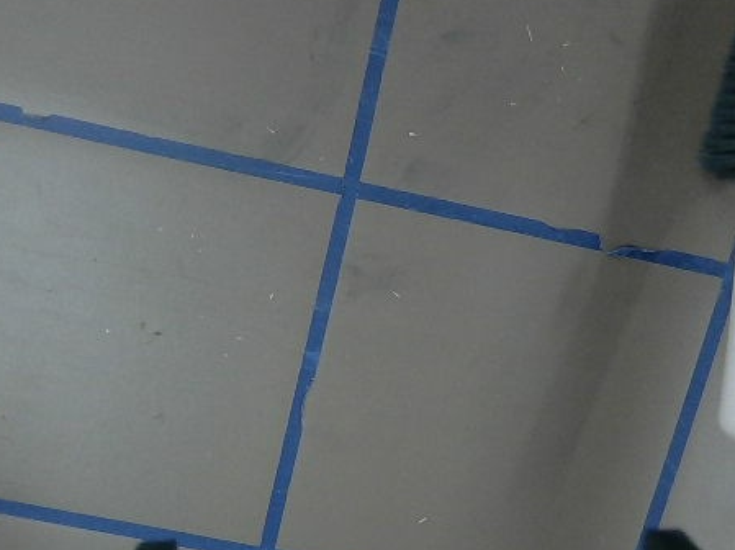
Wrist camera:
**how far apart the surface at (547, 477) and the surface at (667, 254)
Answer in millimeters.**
roughly 156 millimeters

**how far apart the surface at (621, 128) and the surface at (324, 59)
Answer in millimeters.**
roughly 175 millimeters

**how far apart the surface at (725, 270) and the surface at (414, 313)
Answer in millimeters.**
roughly 189 millimeters

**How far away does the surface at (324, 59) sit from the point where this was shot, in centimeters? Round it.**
Approximately 43 centimeters.

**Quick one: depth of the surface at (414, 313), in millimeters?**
Roughly 458 millimeters.

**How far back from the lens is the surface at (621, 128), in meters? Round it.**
About 0.44 meters from the camera.

